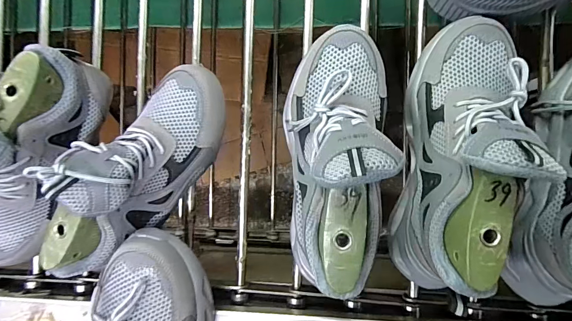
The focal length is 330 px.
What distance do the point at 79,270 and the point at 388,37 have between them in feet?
2.27

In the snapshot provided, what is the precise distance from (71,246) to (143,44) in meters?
0.26

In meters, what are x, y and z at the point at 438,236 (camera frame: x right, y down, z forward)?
(0.139, 0.069, 0.302)

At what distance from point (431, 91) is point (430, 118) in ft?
0.10

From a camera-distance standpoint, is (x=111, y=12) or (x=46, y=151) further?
(x=111, y=12)

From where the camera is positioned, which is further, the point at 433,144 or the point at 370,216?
the point at 433,144

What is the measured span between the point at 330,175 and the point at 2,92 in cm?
33.7

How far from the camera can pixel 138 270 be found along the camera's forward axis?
12.61 inches

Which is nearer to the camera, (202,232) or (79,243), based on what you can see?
(79,243)

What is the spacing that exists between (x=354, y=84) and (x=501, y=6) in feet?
0.61

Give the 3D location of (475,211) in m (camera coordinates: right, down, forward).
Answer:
(0.152, 0.042, 0.267)

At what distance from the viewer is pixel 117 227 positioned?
35.0 cm

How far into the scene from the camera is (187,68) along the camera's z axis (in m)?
0.37

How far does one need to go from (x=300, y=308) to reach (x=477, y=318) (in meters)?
0.21

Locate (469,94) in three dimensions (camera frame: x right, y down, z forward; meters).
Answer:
(0.176, -0.063, 0.317)

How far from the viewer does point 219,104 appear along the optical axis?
38.6cm

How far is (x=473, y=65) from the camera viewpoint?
325mm

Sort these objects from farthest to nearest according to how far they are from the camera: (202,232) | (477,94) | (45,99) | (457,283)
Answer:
(202,232), (45,99), (477,94), (457,283)

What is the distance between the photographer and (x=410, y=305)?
40.0 centimetres

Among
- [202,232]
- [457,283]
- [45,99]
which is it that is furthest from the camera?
[202,232]

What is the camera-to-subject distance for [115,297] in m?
0.32

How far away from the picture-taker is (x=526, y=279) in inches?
13.61

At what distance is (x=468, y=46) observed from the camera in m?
0.33
